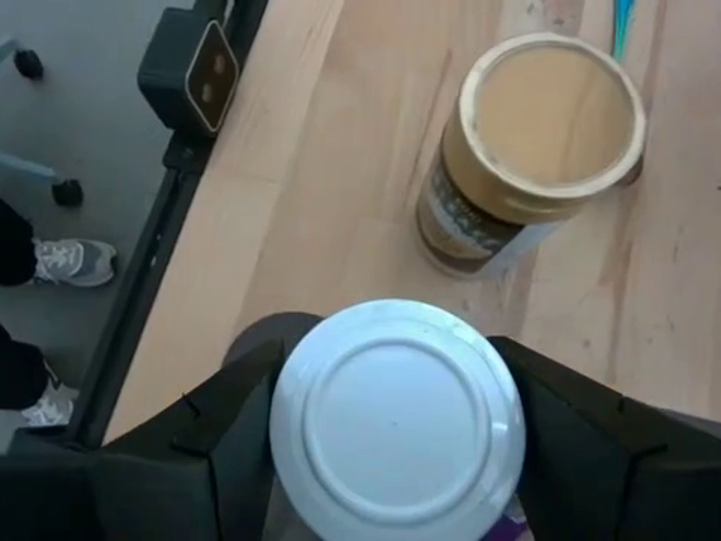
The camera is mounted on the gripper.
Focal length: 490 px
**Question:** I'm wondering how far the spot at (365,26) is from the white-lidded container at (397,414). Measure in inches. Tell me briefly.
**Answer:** Just about 10.5 inches.

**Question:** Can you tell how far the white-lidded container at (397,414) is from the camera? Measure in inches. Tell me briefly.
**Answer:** About 3.3 inches from the camera.

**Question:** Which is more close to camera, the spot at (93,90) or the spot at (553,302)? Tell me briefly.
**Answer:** The spot at (553,302), it seems.

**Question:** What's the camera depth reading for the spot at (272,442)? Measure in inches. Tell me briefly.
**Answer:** Somewhere near 3.3 inches.

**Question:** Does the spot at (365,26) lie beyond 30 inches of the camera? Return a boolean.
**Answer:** false

